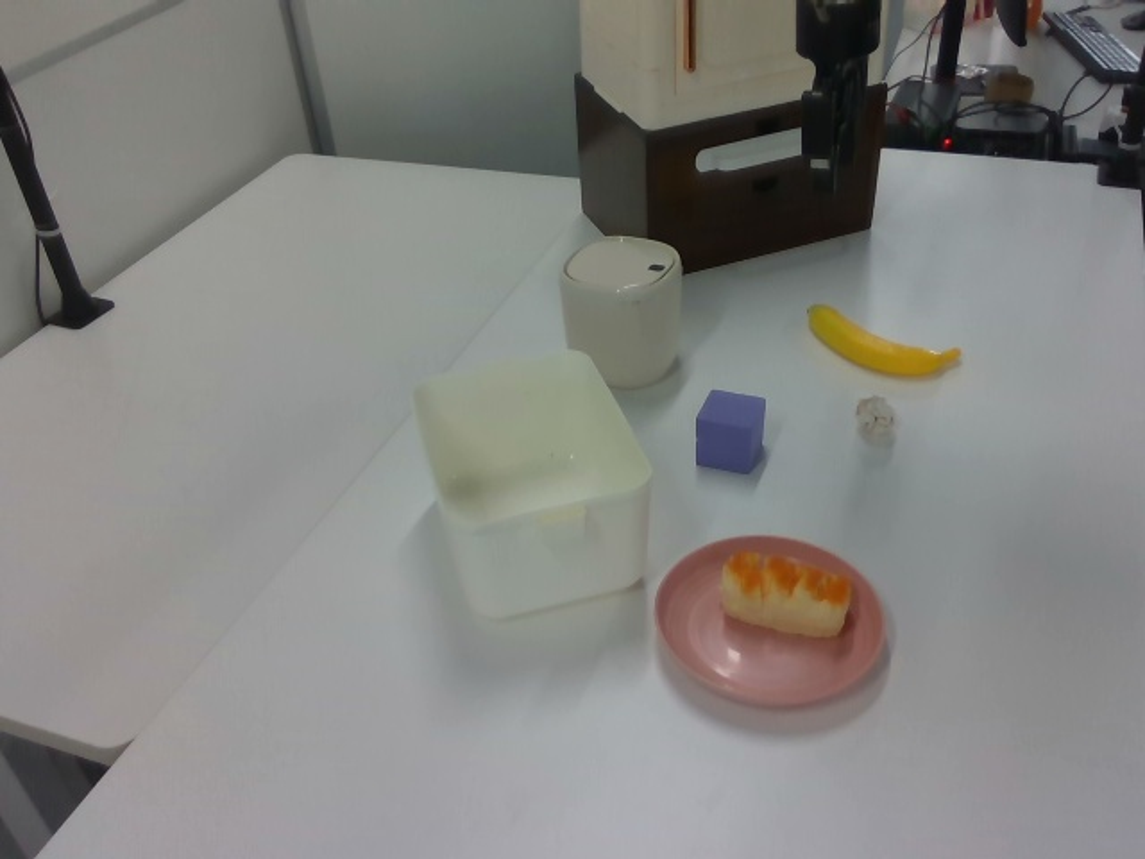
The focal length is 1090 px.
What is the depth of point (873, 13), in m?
0.96
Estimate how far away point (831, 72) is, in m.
0.98
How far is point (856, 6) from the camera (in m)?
0.97
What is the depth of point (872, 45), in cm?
97.5
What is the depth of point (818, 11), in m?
0.96
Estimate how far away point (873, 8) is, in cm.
95.6
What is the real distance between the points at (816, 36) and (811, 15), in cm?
1.9
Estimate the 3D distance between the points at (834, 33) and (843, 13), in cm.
1.8
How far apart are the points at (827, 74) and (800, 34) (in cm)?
4.3
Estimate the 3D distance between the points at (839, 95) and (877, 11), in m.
0.08
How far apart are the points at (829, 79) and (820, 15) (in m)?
0.06
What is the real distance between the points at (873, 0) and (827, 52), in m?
0.06
